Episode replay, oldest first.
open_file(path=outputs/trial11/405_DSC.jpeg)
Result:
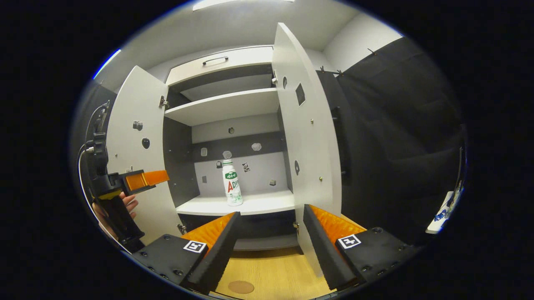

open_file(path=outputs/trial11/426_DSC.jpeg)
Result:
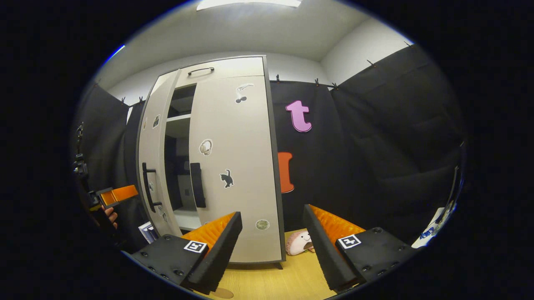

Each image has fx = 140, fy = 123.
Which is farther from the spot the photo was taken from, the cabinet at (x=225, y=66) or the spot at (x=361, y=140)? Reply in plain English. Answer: The spot at (x=361, y=140) is deeper.
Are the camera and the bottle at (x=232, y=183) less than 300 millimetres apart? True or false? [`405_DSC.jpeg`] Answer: False
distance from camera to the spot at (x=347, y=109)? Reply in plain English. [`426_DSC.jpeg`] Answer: Roughly 994 millimetres.
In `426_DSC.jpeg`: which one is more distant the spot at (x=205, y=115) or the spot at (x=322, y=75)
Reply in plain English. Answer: I think the spot at (x=322, y=75).
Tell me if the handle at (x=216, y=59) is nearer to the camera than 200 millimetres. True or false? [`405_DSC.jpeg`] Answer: False
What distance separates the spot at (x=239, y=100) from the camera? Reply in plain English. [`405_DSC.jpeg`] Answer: Its depth is about 502 millimetres.
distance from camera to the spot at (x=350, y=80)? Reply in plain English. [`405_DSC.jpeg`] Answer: About 910 millimetres from the camera.
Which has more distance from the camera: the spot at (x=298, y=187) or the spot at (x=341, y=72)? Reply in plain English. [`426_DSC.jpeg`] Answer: I'd go with the spot at (x=341, y=72).
